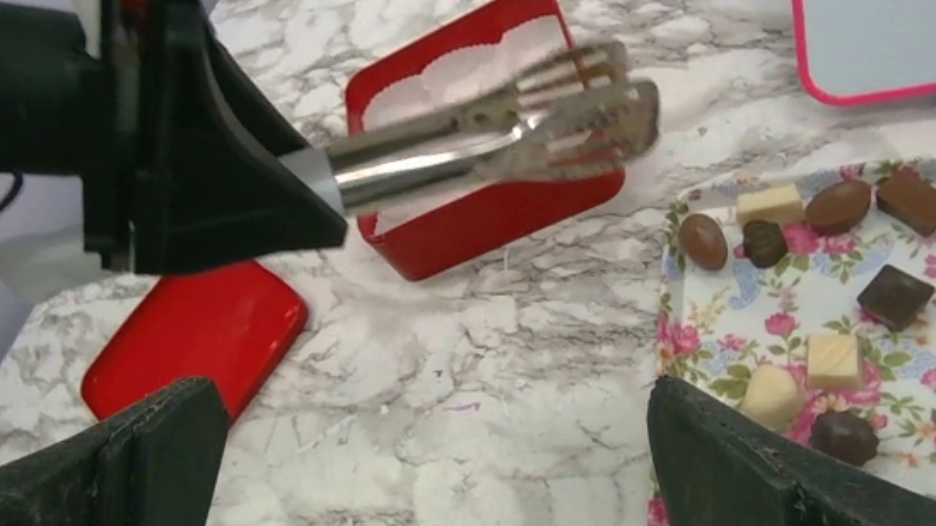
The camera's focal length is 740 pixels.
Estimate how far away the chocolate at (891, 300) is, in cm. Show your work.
Physical size ≈ 2.8 cm
Edges: (876, 320), (910, 275)
Apparent size = √((910 − 876)² + (320 − 275)²) = 56 px
Depth = focal length × physical size ÷ apparent size = 740 × 2.8 ÷ 56 = 37.0 cm
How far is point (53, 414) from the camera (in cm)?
67.6
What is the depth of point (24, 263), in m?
0.286
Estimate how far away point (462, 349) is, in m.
0.508
